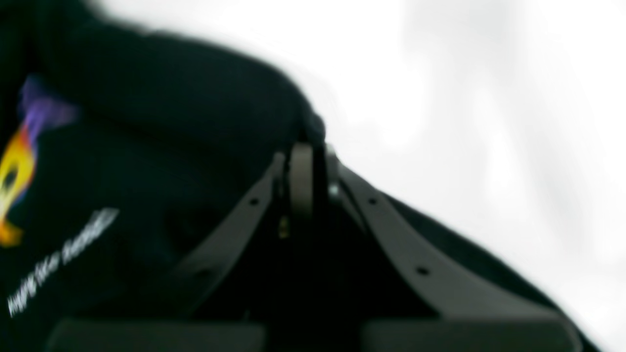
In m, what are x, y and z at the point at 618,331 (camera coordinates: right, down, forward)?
(0.113, 0.057, 0.096)

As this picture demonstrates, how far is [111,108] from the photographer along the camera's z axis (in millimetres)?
163

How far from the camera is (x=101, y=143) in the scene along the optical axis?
0.16m

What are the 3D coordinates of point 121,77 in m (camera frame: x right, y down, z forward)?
(-0.119, -0.061, 0.164)

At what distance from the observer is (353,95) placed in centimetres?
13.9

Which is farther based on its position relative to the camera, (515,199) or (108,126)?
(108,126)

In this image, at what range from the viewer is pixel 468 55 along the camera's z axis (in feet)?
0.41

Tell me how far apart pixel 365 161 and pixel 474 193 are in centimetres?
5.0

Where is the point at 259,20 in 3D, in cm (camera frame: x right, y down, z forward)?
(-3.3, -9.6, 16.5)

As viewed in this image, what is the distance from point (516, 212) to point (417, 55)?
85 mm

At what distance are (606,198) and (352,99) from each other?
0.370 feet

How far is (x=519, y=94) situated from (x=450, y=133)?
0.03 meters

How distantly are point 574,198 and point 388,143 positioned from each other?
0.252 feet

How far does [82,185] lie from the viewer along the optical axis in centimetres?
15.4

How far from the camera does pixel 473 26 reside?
0.13 metres

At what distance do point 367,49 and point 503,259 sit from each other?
11.8cm

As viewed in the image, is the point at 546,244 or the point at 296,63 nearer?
the point at 546,244

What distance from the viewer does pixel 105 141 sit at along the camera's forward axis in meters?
0.16

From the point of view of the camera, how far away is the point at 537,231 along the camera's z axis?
108 mm

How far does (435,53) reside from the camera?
13.1 cm

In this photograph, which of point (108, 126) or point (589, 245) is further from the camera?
point (108, 126)
